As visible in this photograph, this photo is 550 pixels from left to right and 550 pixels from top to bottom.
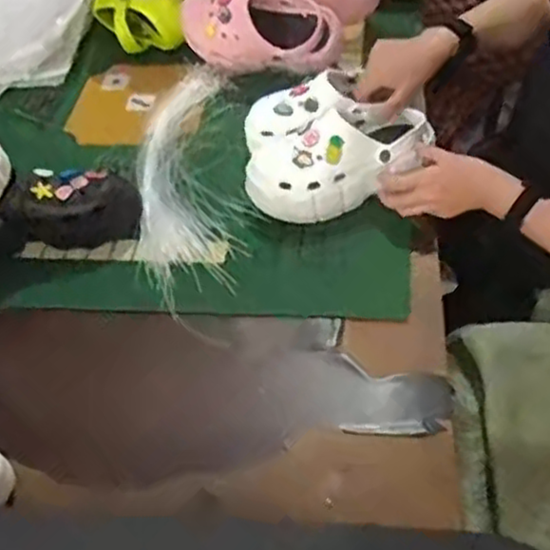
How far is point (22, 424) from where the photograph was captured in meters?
0.82

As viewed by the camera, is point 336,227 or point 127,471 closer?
point 127,471

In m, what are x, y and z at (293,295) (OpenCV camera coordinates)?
(0.022, 0.026, 0.898)

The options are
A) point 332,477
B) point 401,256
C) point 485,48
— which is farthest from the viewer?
point 485,48

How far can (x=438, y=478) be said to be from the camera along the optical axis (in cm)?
74.0

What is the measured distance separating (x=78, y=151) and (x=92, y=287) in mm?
297

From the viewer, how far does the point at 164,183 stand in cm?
105.1

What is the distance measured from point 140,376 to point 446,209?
1.416 feet

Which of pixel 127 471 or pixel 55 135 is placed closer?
pixel 127 471

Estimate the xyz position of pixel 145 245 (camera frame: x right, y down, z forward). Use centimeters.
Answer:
(-17.0, -3.9, 97.5)

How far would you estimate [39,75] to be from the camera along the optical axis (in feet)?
4.12

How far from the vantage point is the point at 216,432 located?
77.9 cm

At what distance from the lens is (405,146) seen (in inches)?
37.79

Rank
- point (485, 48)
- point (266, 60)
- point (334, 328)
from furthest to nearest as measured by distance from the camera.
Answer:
point (266, 60) → point (485, 48) → point (334, 328)

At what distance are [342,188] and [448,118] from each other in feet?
1.17

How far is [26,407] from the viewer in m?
0.84

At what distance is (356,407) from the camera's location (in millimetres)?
787

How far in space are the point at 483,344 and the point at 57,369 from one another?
1.617 ft

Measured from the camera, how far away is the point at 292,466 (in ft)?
2.47

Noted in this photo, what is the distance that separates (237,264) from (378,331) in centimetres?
20.8

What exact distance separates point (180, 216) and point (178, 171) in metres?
0.10

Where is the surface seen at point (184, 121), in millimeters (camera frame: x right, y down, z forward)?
(-138, -235, 1135)

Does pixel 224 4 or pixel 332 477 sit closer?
pixel 332 477
